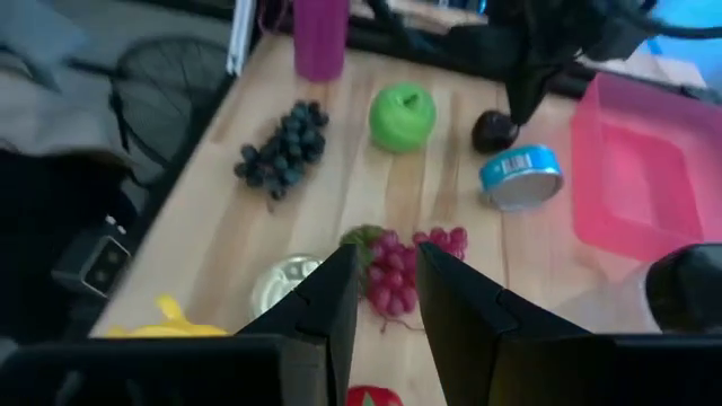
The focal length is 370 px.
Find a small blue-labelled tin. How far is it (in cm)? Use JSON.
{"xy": [520, 175], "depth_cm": 37.9}
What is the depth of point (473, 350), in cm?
6.8
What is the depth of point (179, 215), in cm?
38.5
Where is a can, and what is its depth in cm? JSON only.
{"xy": [291, 270], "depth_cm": 32.8}
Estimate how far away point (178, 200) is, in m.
0.40
